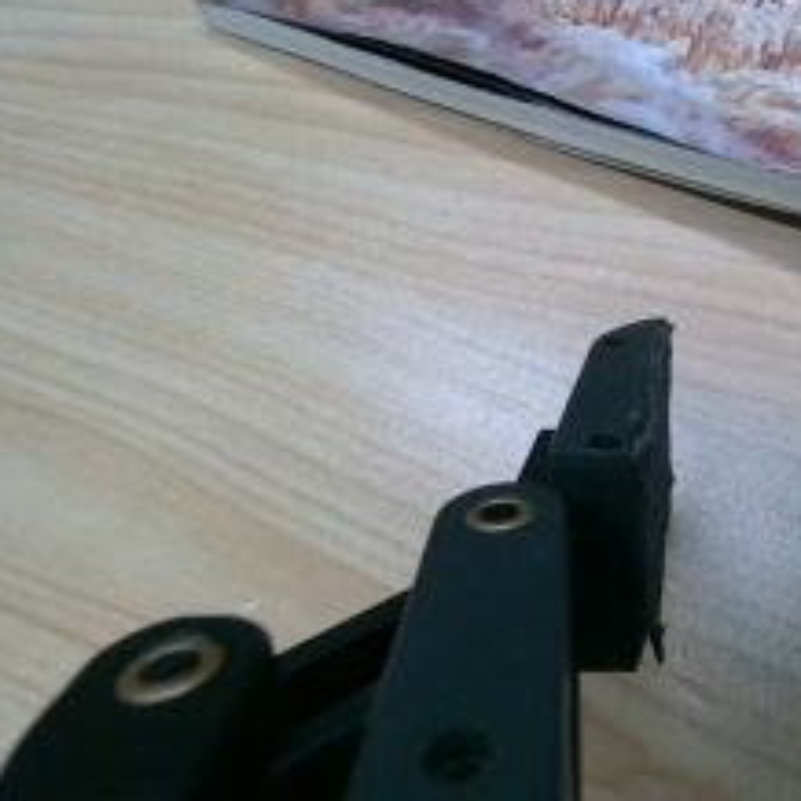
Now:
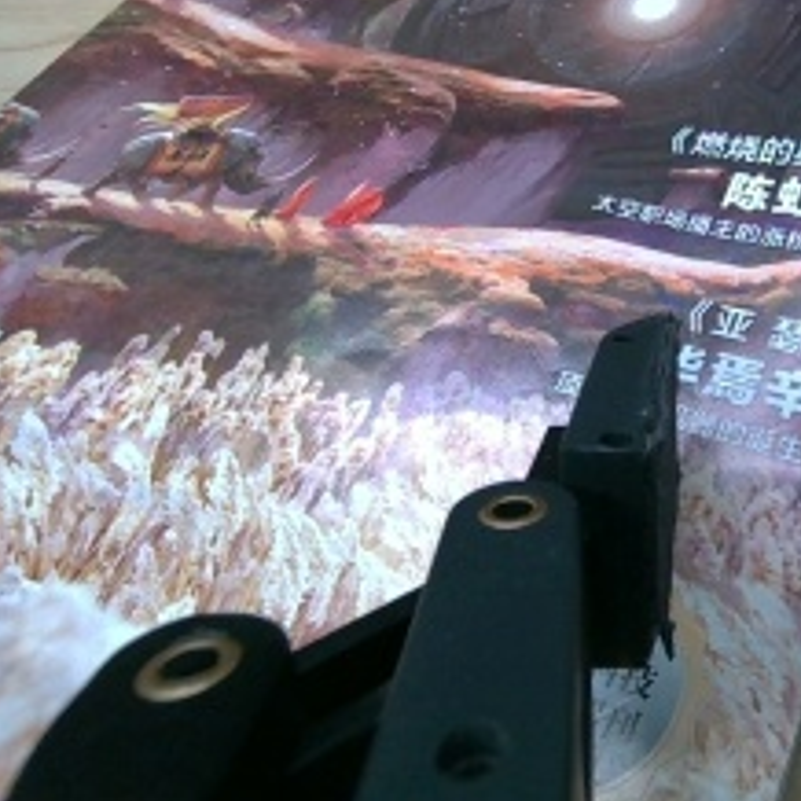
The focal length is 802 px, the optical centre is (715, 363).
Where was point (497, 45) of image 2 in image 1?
out of view
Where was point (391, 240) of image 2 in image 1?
out of view
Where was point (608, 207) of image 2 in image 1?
out of view
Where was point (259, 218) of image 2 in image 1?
out of view
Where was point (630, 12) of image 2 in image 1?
out of view
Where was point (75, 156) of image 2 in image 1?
out of view
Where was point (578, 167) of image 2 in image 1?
out of view
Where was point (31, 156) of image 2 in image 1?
out of view
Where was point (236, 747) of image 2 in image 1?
on the gripper
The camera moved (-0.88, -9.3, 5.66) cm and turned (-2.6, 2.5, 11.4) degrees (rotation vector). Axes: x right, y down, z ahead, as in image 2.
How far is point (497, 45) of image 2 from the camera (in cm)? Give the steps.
In image 1: out of view, so can't triangulate
Depth ≈ 15.8 cm
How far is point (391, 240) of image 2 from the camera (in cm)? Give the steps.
In image 1: out of view, so can't triangulate
Depth ≈ 12.5 cm
